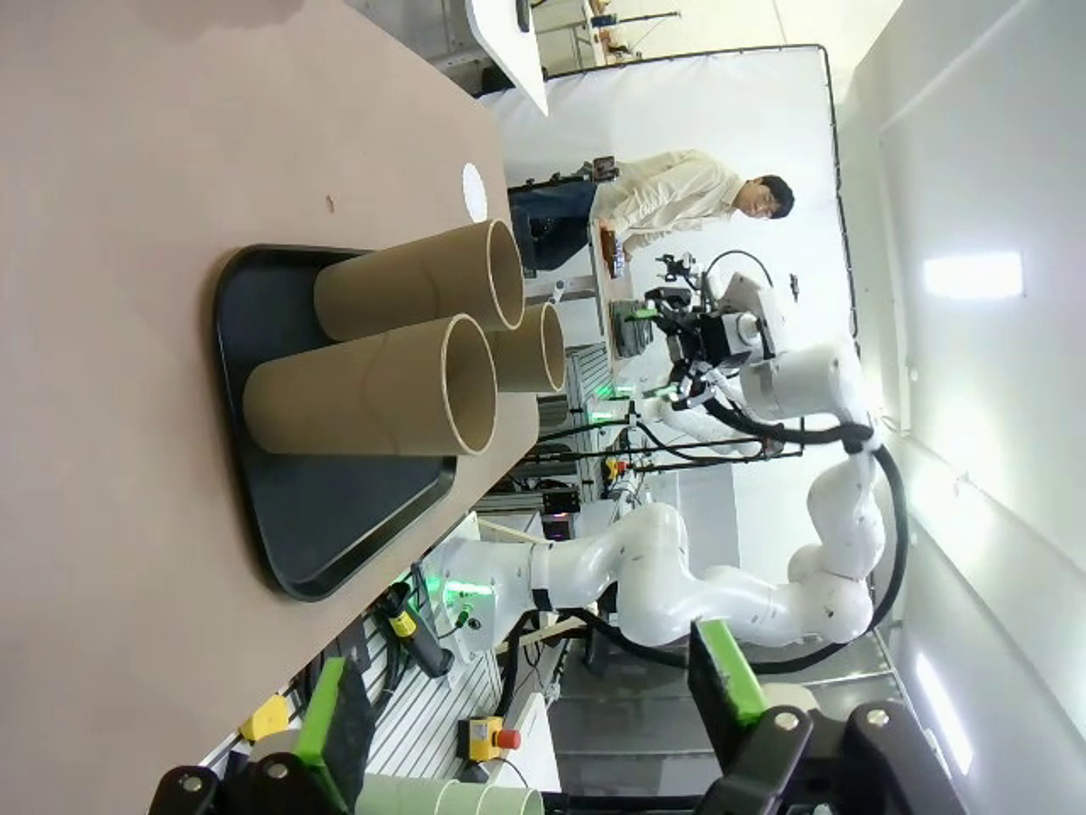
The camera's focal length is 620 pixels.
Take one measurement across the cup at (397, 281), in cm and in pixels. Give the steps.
Physical span ≈ 16.9 cm
Edge pixels: (315, 288), (521, 273)
Span in the image = sqrt((521 - 315)^2 + (288 - 273)^2) = 207 px
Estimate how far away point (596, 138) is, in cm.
326.8
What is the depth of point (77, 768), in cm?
21.7
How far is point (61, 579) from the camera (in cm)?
23.7
